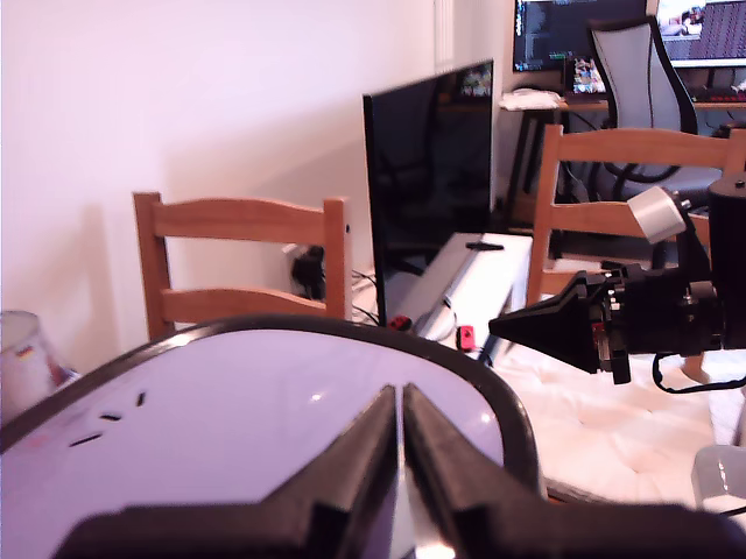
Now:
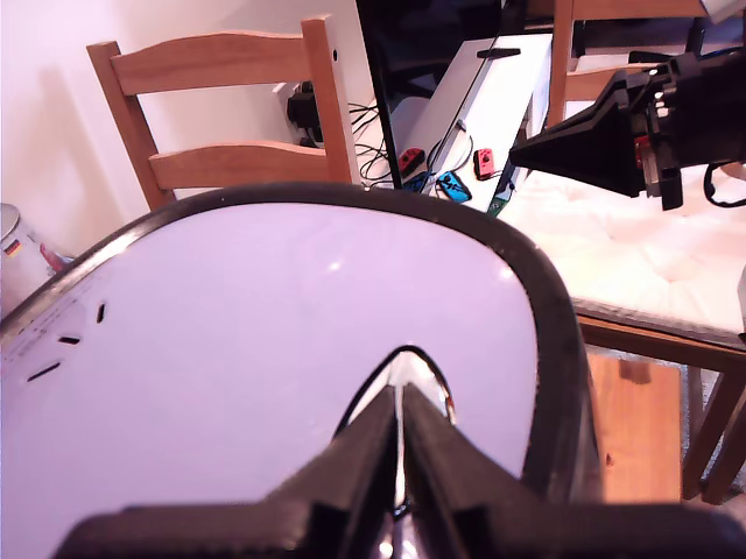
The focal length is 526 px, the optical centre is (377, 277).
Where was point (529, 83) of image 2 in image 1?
[510, 275]
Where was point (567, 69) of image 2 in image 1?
[543, 267]
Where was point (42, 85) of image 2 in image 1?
[84, 218]
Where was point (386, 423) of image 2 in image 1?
on the gripper
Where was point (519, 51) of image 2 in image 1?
[502, 248]
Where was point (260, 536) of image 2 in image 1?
on the gripper
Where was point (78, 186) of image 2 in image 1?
[89, 309]
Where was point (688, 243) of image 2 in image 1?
[653, 437]
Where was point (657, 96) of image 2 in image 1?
[610, 292]
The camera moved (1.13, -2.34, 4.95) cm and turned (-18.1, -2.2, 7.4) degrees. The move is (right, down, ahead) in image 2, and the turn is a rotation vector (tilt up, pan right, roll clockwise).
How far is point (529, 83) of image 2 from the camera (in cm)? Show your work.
In image 1: (510, 275)
Lens distortion: small
With the camera's turn undone = (510, 275) rotated by (18.1, 2.2, -7.4) degrees = (528, 82)
Disparity in x = 528 - 529 = -1 px, too small to triangulate
Estimated depth: about 148.0 cm
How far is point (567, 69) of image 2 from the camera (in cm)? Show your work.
In image 1: (543, 267)
Lens distortion: small
With the camera's turn undone = (543, 267) rotated by (18.1, 2.2, -7.4) degrees = (563, 68)
Disparity in x = 563 - 567 = -4 px, too small to triangulate
Estimated depth: about 94.2 cm
